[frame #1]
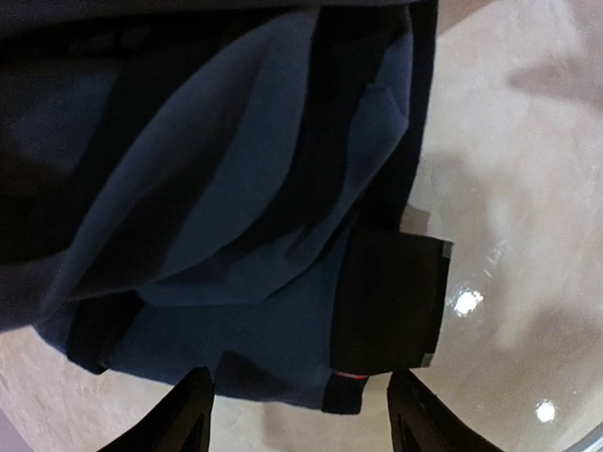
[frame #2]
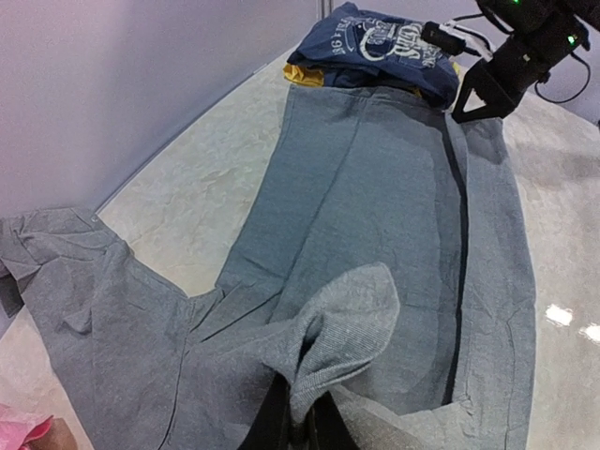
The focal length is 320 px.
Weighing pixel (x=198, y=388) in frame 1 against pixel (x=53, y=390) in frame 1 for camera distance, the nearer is pixel (x=198, y=388) in frame 1.
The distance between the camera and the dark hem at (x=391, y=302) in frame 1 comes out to eighty-two millimetres.
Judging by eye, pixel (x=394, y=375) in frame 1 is eighty-nine millimetres from the camera.
